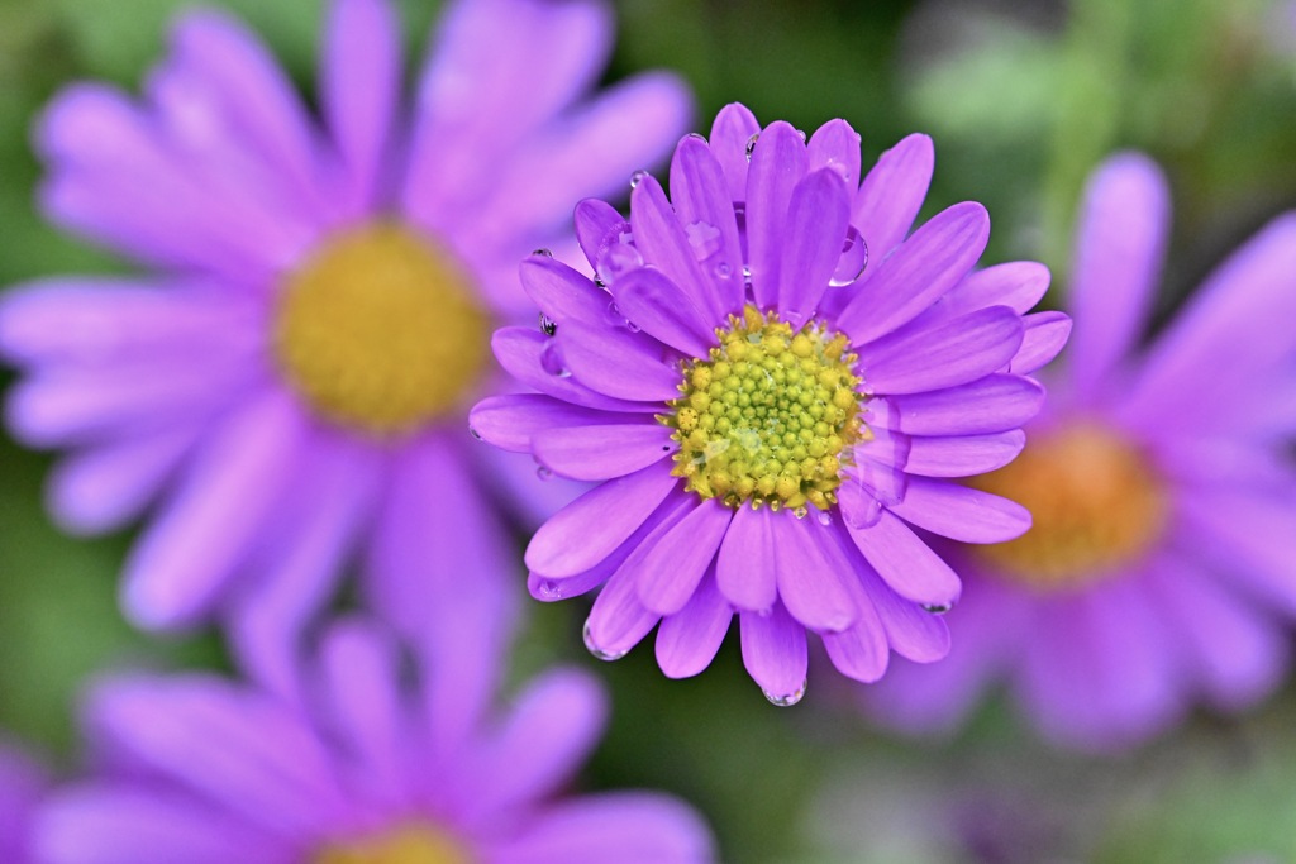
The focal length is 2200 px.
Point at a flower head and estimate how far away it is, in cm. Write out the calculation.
Location: (772, 400)
Endpoints: (658, 659), (913, 137)
Size in the image = √((913 − 658)² + (659 − 137)²) = 581 px
True size ≈ 2.6 cm
Distance from the camera = focal length × true size ÷ size in the image = 2200 × 2.6 ÷ 581 = 9.8 cm
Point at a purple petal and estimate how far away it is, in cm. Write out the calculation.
Location: (1116, 265)
Endpoints: (1090, 394), (1137, 156)
Size in the image = √((1137 − 1090)² + (394 − 156)²) = 243 px
True size ≈ 1.5 cm
Distance from the camera = focal length × true size ÷ size in the image = 2200 × 1.5 ÷ 243 = 13.6 cm
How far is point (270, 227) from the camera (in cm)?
15.5
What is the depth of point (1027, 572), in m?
0.16
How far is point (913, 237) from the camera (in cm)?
9.8
